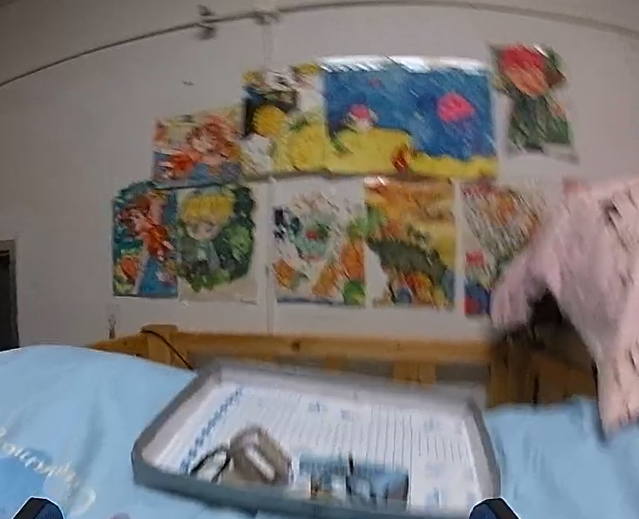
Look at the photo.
The distance from the camera to the spot at x=355, y=292 comes out to 1.34 m.
The spot at x=15, y=85 is at a depth of 1.61 m.
Seen from the camera, the spot at x=263, y=113 lies at a depth of 1.42 m.
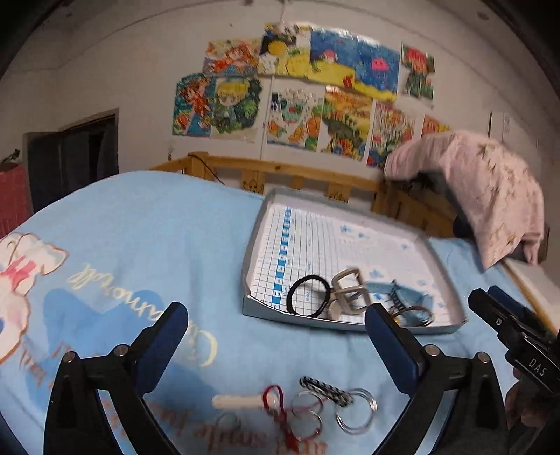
The distance from the camera to the spot at x=324, y=160 comes out to 1.03 m.
The spot at x=122, y=149 is at a depth of 1.05 m.
Seen from the camera, the spot at x=361, y=284 lies at a depth of 0.22 m.
